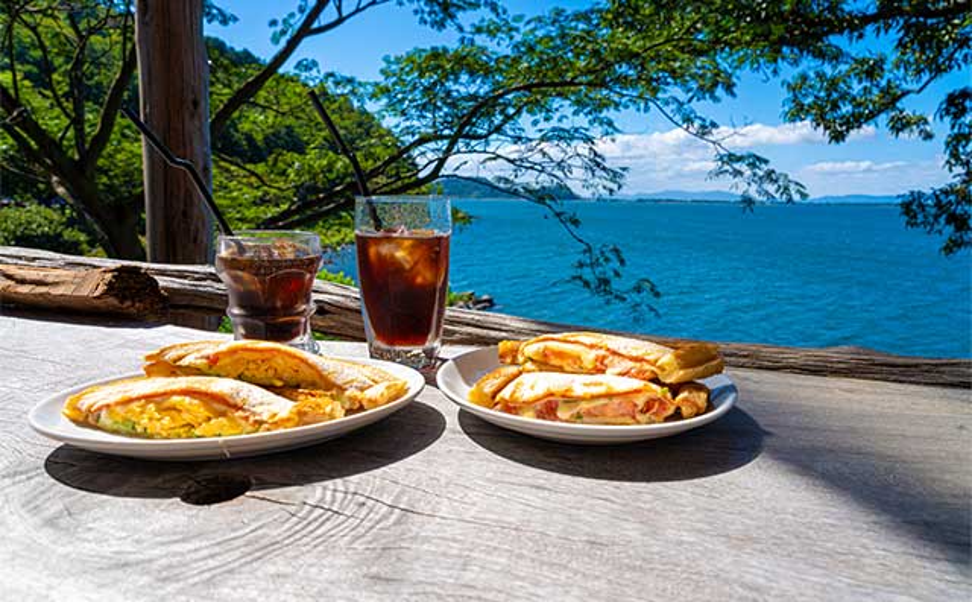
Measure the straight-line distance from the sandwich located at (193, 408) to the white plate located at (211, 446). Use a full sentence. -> A straight line from the sandwich located at (193, 408) to the white plate located at (211, 446) would be 0.027 m long.
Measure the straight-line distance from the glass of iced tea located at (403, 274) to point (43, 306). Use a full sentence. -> A straight line from the glass of iced tea located at (403, 274) to point (43, 306) would be 0.544 m long.
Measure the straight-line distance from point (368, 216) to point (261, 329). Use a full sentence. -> A straight line from point (368, 216) to point (261, 329) would be 0.130 m long.
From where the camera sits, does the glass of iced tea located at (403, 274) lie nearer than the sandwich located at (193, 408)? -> Nope.
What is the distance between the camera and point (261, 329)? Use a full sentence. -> The camera is separated from point (261, 329) by 0.722 m.
